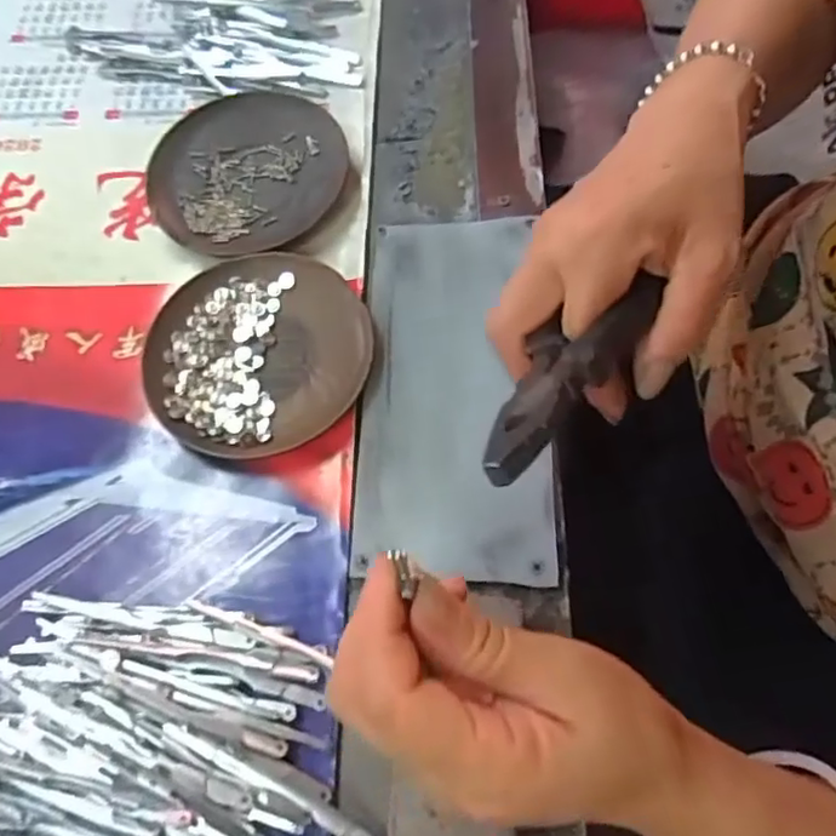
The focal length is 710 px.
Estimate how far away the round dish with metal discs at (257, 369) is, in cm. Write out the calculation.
Edge pixels: (142, 355), (373, 355)
Actual size ≈ 12.1 cm
Apparent size = 373 - 142 = 231 px
Distance = focal length · actual size / apparent size = 710 · 12.1 / 231 = 37.2 cm
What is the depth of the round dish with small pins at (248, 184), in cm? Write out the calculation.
Edge pixels: (146, 171), (348, 171)
Actual size ≈ 11.9 cm
Apparent size = 348 - 146 = 202 px
Distance = focal length · actual size / apparent size = 710 · 11.9 / 202 = 41.8 cm
